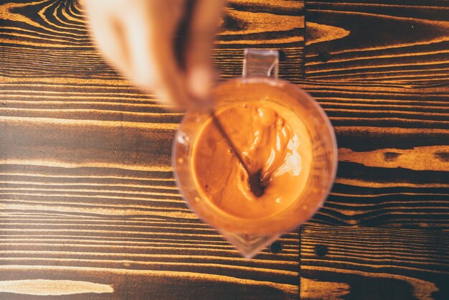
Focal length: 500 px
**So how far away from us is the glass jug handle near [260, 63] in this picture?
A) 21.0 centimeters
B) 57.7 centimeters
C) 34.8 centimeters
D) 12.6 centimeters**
C)

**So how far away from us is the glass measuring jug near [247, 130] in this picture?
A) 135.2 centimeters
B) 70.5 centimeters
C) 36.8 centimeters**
C)

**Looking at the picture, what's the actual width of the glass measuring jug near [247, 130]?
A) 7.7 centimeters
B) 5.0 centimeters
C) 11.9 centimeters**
C)

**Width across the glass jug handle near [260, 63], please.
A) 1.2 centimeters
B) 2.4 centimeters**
B)

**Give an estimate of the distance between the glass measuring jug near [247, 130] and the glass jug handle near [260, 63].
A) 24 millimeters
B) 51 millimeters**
B)

